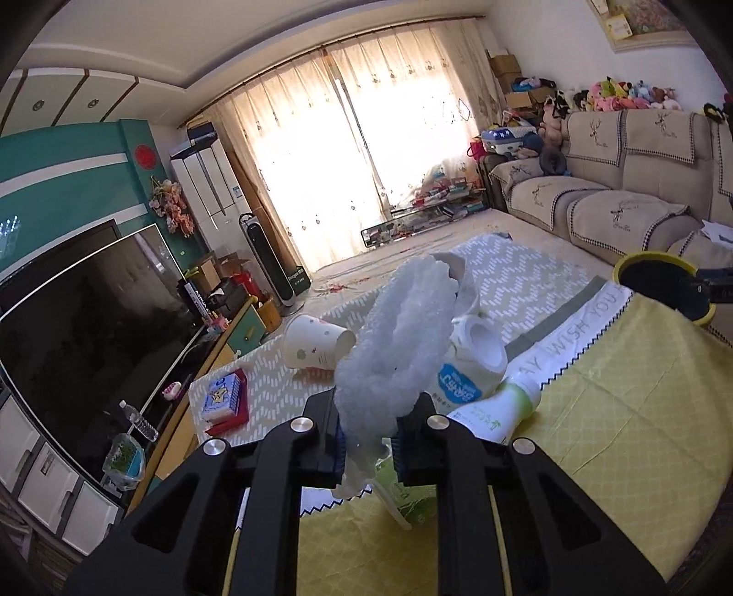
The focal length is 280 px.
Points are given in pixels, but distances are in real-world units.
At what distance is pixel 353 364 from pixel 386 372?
0.40 inches

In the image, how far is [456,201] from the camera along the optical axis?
8.127 ft

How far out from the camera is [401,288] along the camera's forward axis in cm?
9.6

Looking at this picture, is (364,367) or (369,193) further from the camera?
(369,193)

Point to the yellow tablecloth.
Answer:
(618,412)

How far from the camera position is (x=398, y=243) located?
2472mm

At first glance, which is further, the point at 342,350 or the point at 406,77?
the point at 406,77

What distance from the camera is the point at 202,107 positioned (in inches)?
84.18

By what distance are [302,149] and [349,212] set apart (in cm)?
83.7

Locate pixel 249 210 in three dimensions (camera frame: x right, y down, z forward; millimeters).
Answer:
(-1077, -866, 2384)

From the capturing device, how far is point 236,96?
2139mm

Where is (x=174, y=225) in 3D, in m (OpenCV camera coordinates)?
(-1.586, -0.642, 1.897)

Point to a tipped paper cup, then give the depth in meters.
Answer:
(316, 344), 0.351 meters

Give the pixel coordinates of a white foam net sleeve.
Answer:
(398,348)

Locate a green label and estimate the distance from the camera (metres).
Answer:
[414, 500], 0.143 metres

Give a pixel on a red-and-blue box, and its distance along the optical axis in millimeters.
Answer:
[225,399], 351 millimeters

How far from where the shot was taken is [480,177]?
2.49 m

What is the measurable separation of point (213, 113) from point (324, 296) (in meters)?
2.39

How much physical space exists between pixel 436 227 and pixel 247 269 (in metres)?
1.76

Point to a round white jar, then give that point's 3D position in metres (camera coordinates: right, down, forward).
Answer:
[472,358], at (0.081, 0.042, 0.199)

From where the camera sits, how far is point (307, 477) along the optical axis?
0.06 meters

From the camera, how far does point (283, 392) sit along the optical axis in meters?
0.37
